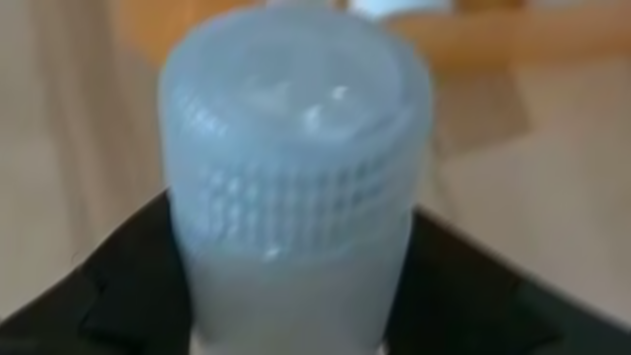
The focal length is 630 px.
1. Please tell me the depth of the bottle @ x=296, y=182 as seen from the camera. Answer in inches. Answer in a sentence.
It's about 2.7 in away.
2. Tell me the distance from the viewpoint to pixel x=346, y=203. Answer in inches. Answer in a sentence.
Its depth is about 2.8 in.
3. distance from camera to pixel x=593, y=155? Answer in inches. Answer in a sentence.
Its depth is about 9.5 in.
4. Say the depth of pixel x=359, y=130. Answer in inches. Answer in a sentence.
Its depth is about 2.7 in.
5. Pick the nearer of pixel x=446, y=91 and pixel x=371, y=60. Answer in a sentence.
That's pixel x=371, y=60.
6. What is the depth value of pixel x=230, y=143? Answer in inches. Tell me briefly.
Estimated at 2.7 in.
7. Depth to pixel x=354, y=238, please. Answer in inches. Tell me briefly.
3.0 in or so.
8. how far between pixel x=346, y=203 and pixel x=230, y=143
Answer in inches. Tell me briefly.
~0.6 in
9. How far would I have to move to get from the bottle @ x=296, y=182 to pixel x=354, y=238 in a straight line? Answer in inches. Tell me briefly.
Just about 0.5 in.
